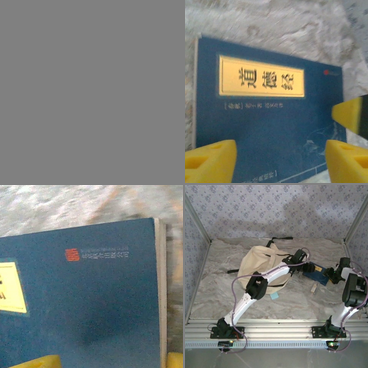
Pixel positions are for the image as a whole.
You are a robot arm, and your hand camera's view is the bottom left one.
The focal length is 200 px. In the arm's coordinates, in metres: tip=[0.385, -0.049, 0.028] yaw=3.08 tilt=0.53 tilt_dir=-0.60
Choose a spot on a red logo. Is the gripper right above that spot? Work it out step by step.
Red logo: at (72, 254)
Spot straight below the gripper: (114, 361)
Offset right in the picture ≈ -0.018 m
Offset up in the picture ≈ 0.052 m
Picture right, in the arm's axes = (cos(yaw), sin(yaw)) = (cos(3.08), sin(3.08)) = (-0.998, 0.062)
Picture up, in the arm's axes = (-sin(yaw), cos(yaw)) = (-0.062, -0.998)
Move = offset right × picture right + offset up × picture up = -0.018 × (-0.998, 0.062) + 0.052 × (-0.062, -0.998) = (0.015, -0.053) m
New position = tip + move = (0.385, -0.049) + (0.015, -0.053) = (0.400, -0.102) m
Distance to move = √(0.015² + (-0.053)²) = 0.055 m
Lined up (within 0.02 m)? 0.055 ≥ 0.02, so no
